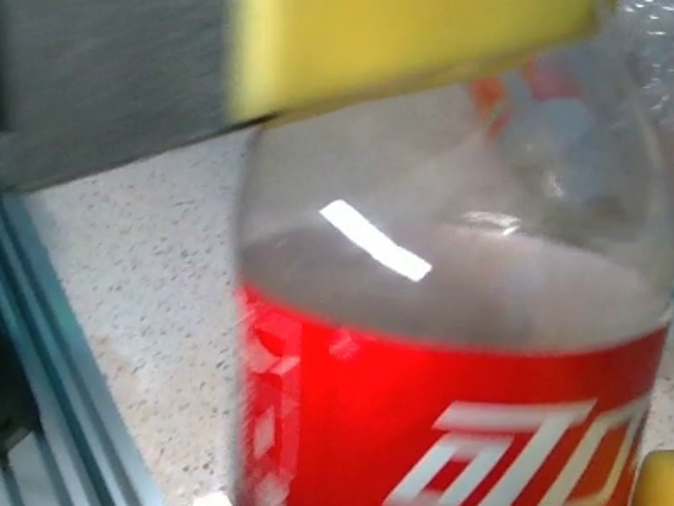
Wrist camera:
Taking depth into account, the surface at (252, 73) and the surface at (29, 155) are 32 mm apart.
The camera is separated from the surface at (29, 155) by 75 mm.
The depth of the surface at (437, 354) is 74 mm.
